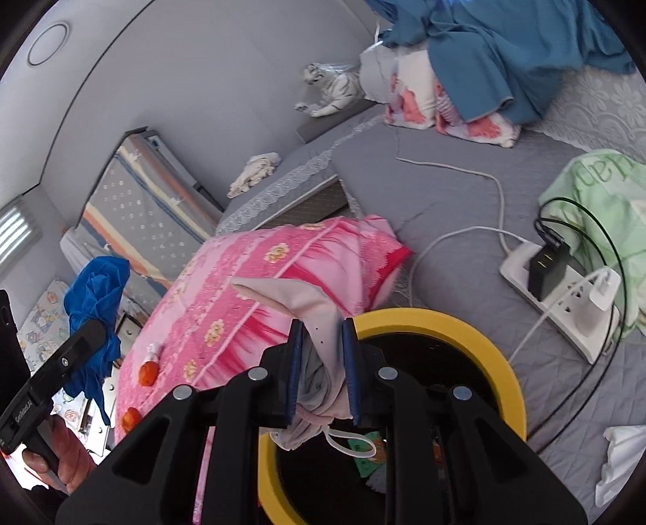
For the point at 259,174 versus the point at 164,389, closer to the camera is the point at 164,389.
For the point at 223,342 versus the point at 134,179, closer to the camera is the point at 223,342.
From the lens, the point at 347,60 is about 1.73 metres away.
